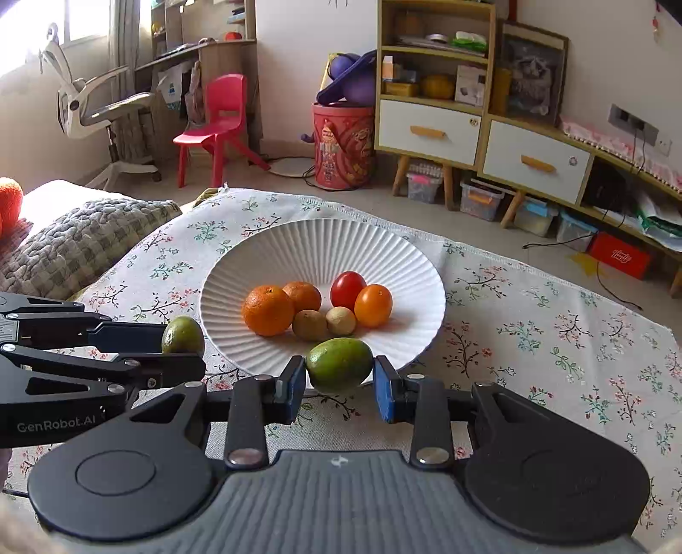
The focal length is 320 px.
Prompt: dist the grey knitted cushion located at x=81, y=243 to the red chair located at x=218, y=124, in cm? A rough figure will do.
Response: 118

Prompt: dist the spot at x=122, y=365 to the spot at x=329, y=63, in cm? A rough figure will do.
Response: 130

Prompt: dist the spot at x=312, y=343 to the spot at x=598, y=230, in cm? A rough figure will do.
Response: 117

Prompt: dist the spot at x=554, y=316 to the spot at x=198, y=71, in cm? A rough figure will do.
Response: 166

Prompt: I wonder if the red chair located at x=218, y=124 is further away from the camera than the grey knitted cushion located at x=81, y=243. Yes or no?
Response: yes

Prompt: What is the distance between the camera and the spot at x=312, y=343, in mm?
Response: 258

